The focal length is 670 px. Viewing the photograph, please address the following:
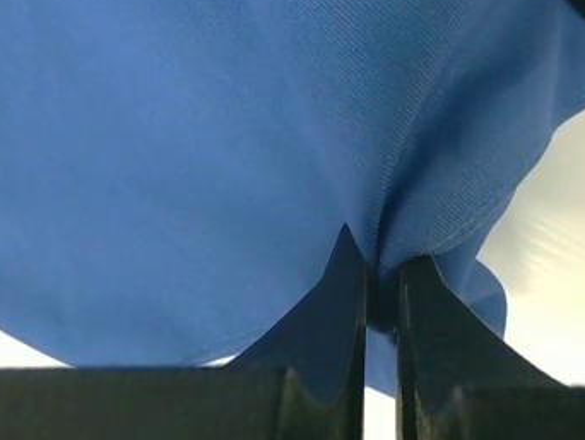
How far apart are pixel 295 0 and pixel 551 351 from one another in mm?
164

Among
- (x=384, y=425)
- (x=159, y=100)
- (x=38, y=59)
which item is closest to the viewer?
(x=384, y=425)

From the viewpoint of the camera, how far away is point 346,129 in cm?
11.7

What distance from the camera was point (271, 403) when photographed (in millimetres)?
37

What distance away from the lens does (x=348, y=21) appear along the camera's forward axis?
0.360 ft

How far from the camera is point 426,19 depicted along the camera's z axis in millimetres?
108

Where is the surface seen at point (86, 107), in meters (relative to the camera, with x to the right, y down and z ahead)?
(-0.058, -0.033, 0.199)

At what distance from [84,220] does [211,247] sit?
0.167 feet

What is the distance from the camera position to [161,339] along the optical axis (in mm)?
224

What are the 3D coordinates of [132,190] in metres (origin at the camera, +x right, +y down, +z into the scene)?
(-0.046, -0.009, 0.203)

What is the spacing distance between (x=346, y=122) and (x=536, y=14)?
0.046 meters

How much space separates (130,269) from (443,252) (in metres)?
0.119

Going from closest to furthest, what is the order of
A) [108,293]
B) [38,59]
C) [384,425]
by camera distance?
[384,425], [38,59], [108,293]

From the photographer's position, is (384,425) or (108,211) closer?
(384,425)

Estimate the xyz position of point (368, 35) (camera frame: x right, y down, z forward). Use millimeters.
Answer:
(13, -31, 110)

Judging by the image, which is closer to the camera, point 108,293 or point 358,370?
point 358,370

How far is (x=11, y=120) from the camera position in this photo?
22.1 centimetres

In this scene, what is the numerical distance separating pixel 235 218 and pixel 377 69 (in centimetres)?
8.0

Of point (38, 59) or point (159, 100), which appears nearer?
point (159, 100)

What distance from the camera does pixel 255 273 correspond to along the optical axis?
187mm

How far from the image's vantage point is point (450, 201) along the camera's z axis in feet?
0.410

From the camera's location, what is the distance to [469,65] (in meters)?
0.120

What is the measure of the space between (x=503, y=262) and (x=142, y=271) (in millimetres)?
116
